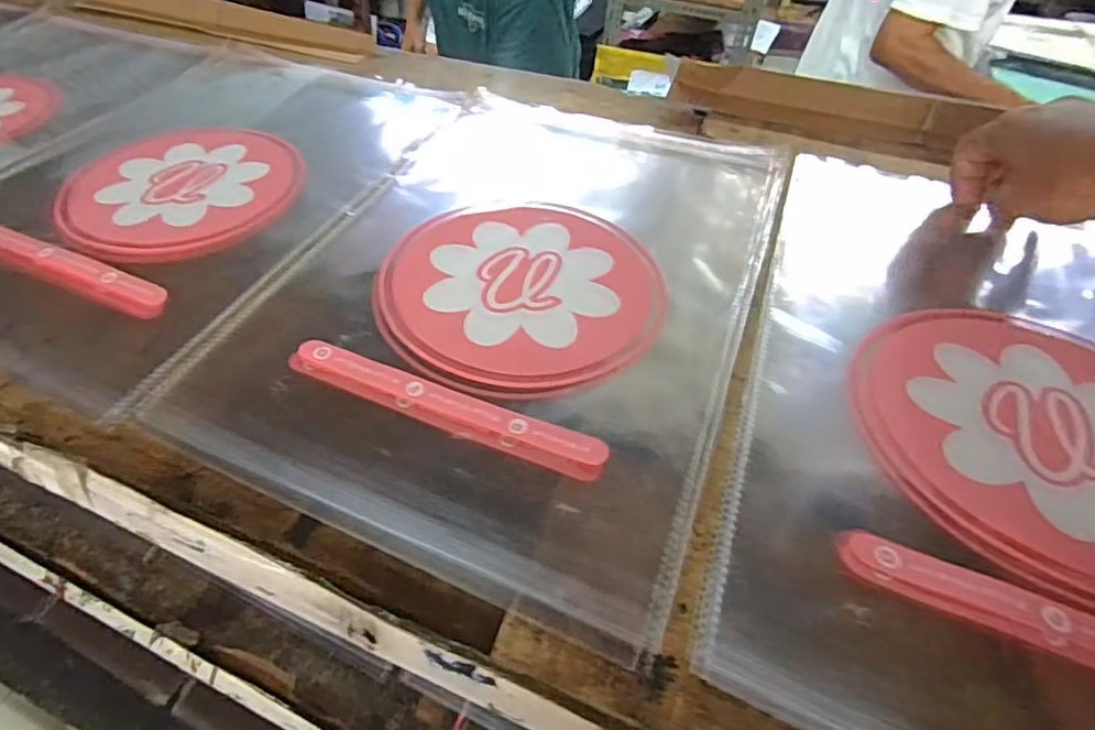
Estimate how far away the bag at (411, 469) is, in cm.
38.3
